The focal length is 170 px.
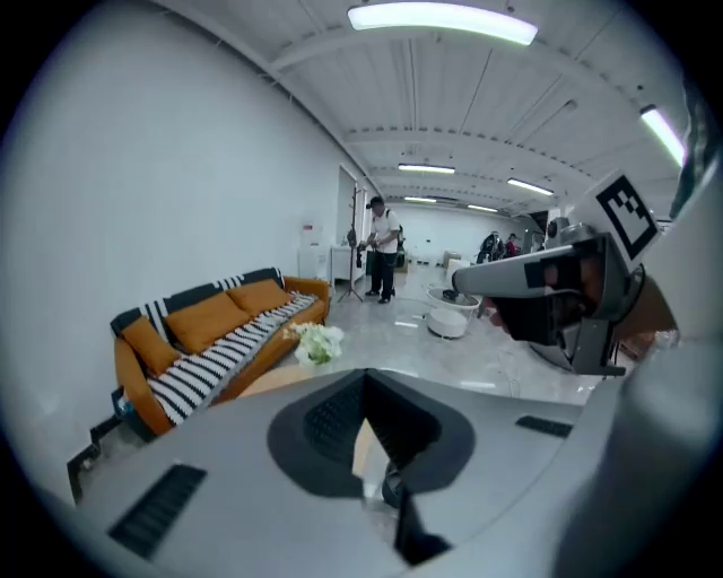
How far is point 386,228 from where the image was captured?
252.3cm

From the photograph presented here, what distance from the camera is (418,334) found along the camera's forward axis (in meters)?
1.896

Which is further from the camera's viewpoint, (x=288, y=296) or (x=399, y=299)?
(x=399, y=299)

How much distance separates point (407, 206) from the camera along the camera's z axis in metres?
5.347

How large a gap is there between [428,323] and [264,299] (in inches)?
70.86

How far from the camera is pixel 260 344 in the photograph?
96.8 cm

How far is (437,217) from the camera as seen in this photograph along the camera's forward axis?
521.5cm

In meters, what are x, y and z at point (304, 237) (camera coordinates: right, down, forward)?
(-0.790, -0.719, 2.211)

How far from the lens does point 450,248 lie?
5438mm

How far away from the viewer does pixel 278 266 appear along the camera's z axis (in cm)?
192.8

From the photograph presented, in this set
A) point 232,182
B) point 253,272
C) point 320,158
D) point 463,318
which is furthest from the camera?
point 320,158

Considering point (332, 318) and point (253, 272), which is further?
point (332, 318)

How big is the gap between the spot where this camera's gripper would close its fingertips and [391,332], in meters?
1.889

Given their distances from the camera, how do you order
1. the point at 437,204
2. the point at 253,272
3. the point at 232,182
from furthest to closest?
the point at 437,204, the point at 253,272, the point at 232,182

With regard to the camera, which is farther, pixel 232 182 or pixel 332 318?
pixel 332 318

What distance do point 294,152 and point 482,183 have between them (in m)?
4.739

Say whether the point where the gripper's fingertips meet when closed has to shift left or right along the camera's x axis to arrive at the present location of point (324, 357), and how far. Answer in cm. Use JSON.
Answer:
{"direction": "left", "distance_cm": 10.7}

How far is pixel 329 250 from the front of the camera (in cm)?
319.4

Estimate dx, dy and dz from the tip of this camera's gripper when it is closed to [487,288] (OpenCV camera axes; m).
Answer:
(0.100, -0.055, 0.019)

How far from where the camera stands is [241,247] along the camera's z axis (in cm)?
139.1

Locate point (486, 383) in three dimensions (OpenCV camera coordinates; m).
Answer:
(1.027, 0.774, 1.142)

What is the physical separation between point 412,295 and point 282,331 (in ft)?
8.618

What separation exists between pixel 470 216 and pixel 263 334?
645.3 cm

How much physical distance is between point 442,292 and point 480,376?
998mm

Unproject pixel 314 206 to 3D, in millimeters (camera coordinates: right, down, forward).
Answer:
(-740, -1306, 2442)

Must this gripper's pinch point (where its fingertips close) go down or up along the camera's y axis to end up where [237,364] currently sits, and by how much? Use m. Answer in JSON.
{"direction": "down", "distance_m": 0.356}

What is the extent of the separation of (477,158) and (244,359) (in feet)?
15.958
